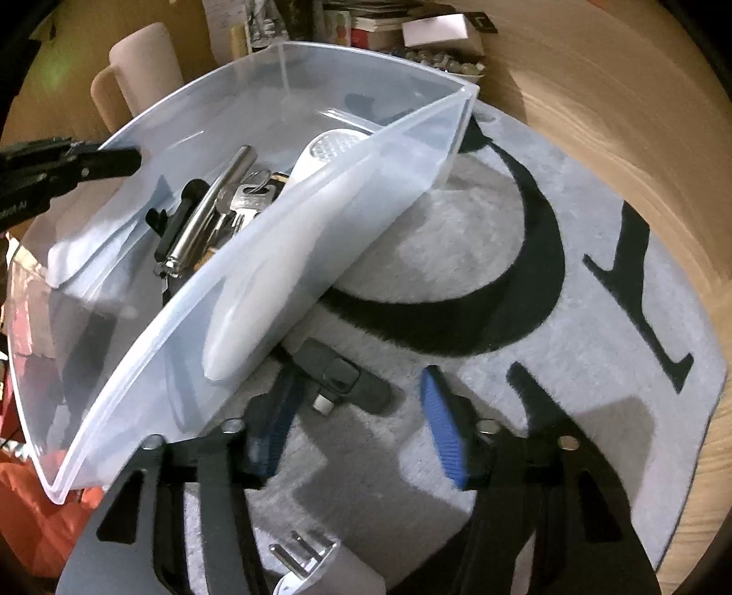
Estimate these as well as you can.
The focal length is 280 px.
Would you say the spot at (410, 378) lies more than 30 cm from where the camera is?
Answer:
Nope.
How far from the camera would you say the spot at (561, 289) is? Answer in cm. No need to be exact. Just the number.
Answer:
15
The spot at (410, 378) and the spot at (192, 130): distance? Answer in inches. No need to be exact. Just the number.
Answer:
8
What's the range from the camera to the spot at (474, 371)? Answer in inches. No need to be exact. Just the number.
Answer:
5
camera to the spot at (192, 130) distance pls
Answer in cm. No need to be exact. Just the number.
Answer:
15
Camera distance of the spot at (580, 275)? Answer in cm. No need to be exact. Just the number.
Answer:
15
